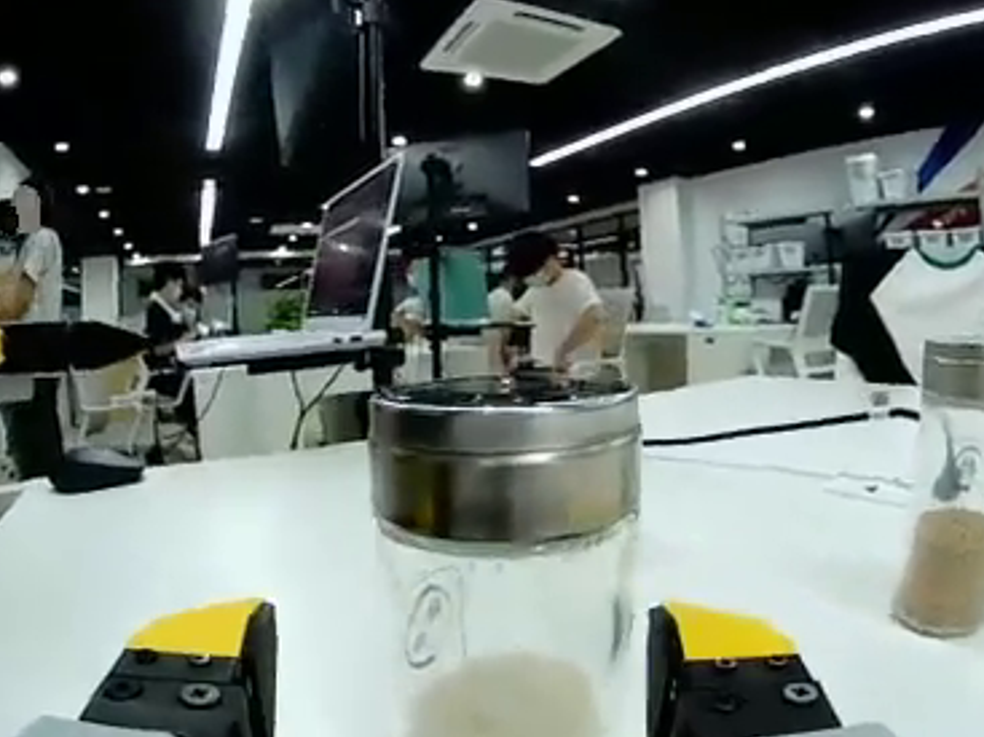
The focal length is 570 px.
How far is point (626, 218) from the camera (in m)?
6.001
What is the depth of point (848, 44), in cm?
248.3
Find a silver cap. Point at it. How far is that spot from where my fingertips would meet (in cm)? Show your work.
Where the fingertips would meet: pixel (509, 585), depth ≈ 12.8 cm
Silver cap: pixel (529, 456), depth ≈ 8.8 cm
Forward = object depth - fingertip depth = 8.8 - 12.8 = -4.0 cm
Right of the fingertips ≈ -0.1 cm
Down from the fingertips ≈ -3.9 cm
Straight-line distance = sqrt(forward^2 + right^2 + down^2) = sqrt((-4.0)^2 + (-0.1)^2 + (-3.9)^2) = 5.6 cm
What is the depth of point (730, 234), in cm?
551.6
